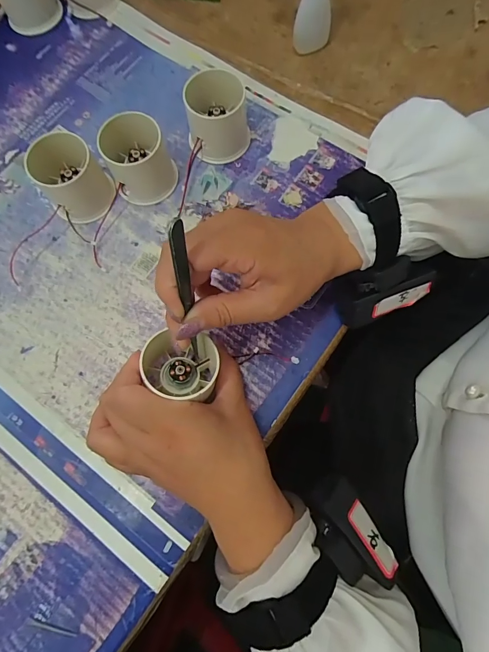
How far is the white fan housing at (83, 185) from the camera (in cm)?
30.5
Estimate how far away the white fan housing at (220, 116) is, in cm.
31.5
